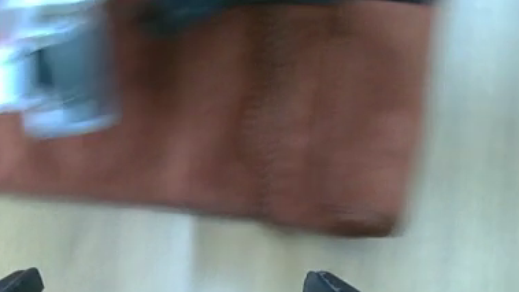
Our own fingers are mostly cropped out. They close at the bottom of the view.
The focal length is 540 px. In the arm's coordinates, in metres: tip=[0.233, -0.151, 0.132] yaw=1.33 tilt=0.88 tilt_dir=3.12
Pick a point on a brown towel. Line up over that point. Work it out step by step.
Brown towel: pixel (275, 114)
Where the gripper would land: (244, 245)
Offset right in the image ≈ 0.018 m
Offset up in the image ≈ 0.062 m
Image right, in the arm's axes = (cos(yaw), sin(yaw)) = (cos(1.33), sin(1.33)) = (0.238, 0.971)
Image up, in the arm's axes = (-sin(yaw), cos(yaw)) = (-0.971, 0.238)
Move = offset right × image right + offset up × image up = 0.018 × (0.238, 0.971) + 0.062 × (-0.971, 0.238) = (-0.056, 0.032) m
Target = tip + move = (0.233, -0.151) + (-0.056, 0.032) = (0.177, -0.119) m
Distance to move = √((-0.056)² + 0.032²) = 0.064 m
Lined up already (within 0.02 m)? 0.064 ≥ 0.02, so no
